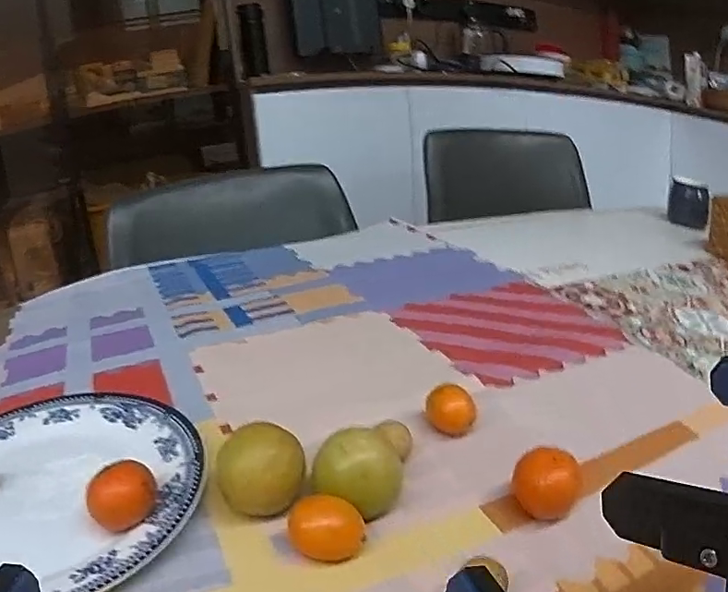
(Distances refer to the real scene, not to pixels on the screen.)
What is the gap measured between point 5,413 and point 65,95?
99.6 centimetres

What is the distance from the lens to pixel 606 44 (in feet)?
7.008

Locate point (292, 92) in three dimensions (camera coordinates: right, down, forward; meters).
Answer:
(-0.139, -0.463, 1.223)

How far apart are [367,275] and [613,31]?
2.147 m

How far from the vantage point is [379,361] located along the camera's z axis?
459mm

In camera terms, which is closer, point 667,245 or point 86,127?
point 667,245

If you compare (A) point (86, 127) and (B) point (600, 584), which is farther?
(A) point (86, 127)

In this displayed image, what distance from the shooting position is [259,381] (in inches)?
16.92

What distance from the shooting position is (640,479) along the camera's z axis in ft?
0.414

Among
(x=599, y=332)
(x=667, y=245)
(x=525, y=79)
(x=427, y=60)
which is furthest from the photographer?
(x=427, y=60)

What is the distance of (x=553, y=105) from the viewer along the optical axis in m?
1.561

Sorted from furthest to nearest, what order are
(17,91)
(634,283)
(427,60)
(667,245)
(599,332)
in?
1. (427,60)
2. (17,91)
3. (667,245)
4. (634,283)
5. (599,332)

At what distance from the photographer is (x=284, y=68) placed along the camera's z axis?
5.264ft

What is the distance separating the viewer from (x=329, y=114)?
4.192 ft

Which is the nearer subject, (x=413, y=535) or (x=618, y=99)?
(x=413, y=535)

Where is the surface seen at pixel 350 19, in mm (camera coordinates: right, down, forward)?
(-1, -837, 1577)

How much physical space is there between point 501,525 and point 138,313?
44.8 centimetres

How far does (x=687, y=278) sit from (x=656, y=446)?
1.444 ft

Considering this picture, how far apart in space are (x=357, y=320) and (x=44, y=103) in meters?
1.027

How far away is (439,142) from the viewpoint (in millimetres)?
1068

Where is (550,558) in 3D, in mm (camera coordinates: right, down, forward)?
(101, 126, 258)

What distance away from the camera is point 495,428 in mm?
366

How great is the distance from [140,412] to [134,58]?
4.139 ft
